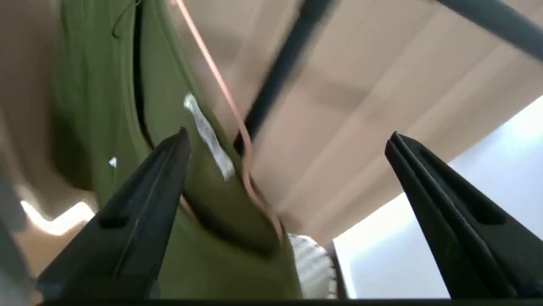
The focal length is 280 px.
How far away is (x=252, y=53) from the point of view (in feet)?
1.906

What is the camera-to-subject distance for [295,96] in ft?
2.330

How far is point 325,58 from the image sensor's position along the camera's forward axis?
63.5cm

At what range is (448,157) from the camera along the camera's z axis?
86.7 cm

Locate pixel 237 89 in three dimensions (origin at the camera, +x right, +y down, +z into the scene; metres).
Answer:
(-0.074, -0.152, 0.652)

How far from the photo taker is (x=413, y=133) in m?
0.786

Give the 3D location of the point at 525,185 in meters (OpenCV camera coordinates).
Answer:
(0.639, 0.079, 0.677)

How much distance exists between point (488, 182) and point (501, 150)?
0.304ft

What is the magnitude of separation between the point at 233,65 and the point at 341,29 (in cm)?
24.2

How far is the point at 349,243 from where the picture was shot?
1178 mm

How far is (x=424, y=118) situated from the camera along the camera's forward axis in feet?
2.458

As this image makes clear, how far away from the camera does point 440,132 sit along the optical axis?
2.587 feet

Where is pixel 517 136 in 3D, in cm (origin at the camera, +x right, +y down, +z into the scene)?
(63.5, -4.5, 69.6)

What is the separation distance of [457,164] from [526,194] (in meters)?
0.177

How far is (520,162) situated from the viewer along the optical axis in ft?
2.258
